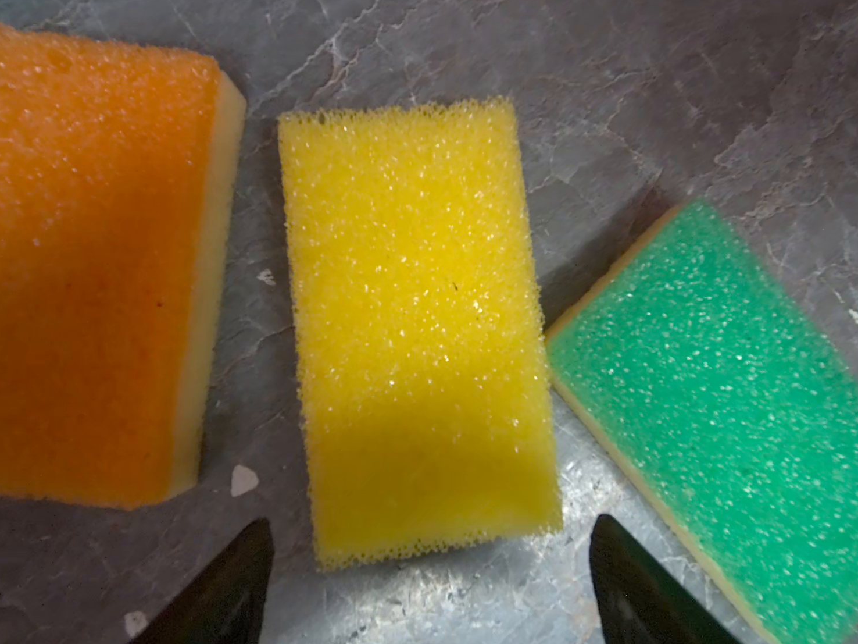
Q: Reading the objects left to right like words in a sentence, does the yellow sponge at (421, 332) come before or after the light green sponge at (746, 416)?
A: before
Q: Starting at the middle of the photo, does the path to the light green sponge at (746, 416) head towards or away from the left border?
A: away from
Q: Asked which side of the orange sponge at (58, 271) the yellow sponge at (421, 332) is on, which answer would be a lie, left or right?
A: left
